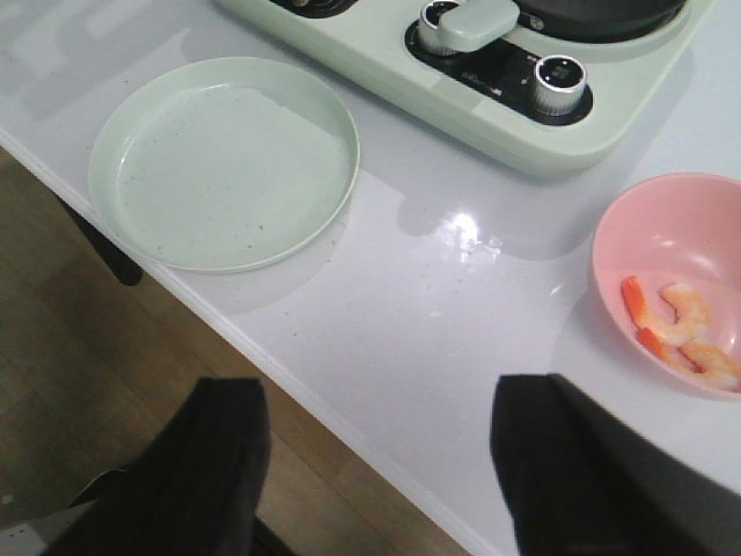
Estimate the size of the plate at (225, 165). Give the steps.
True size ≈ 18.4 cm
Opposite edges: (90, 164), (357, 164)
Apparent size = 357 - 90 = 267 px
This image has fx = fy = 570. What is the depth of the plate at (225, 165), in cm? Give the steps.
Distance = focal length * true size / apparent size = 570 * 18.4 / 267 = 39.3 cm
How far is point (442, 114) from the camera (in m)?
0.378
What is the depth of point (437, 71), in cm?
37.5
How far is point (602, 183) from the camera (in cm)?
40.7
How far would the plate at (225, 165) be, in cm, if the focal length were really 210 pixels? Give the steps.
Distance = focal length * true size / apparent size = 210 * 18.4 / 267 = 14.5 cm
